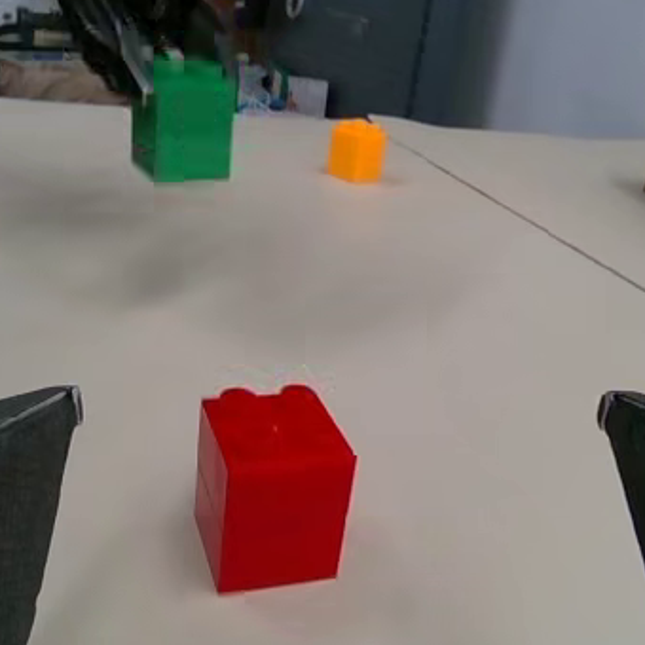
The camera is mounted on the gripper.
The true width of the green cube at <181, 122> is 4.1 cm.
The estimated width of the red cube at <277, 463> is 3.9 cm.
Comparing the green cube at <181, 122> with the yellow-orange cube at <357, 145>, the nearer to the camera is the green cube.
